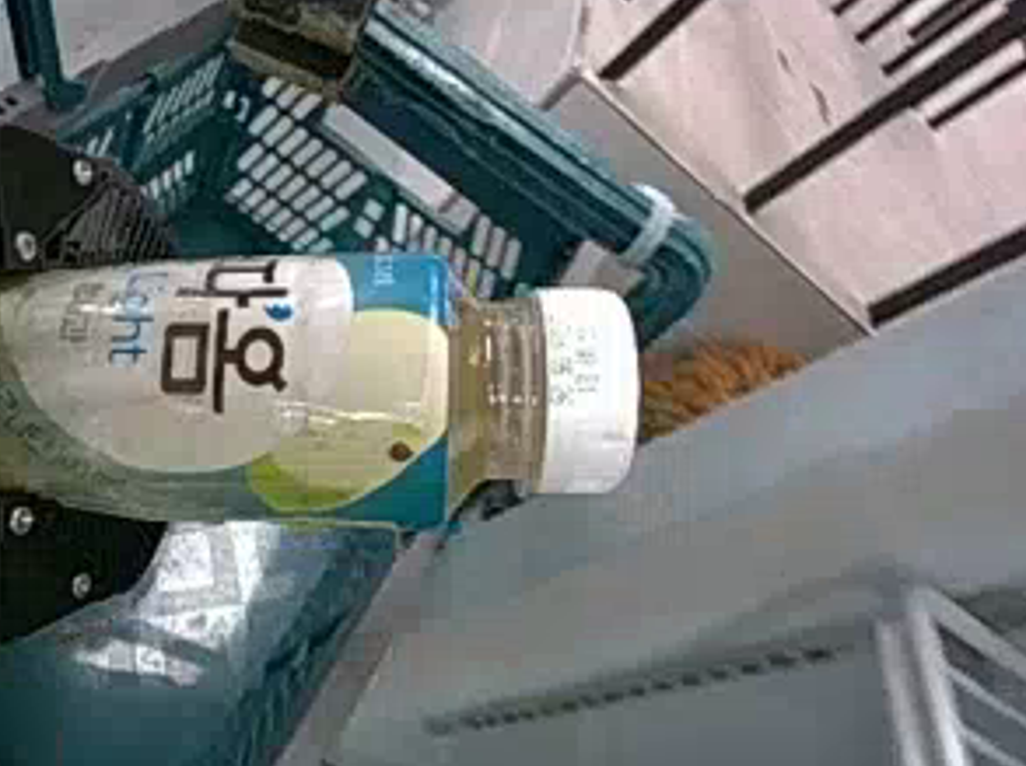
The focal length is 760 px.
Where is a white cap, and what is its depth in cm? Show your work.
Position in the image: (593, 389)
Edge pixels: (549, 391), (640, 393)
Span in the image = √((640 − 549)² + (393 − 391)²) = 91 px
True span ≈ 1.7 cm
Distance = focal length × true span ÷ span in the image = 760 × 1.7 ÷ 91 = 14.2 cm
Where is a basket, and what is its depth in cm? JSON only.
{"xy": [523, 183], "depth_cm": 16.9}
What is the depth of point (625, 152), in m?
0.919
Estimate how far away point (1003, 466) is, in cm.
19.4
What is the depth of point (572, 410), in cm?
13.6
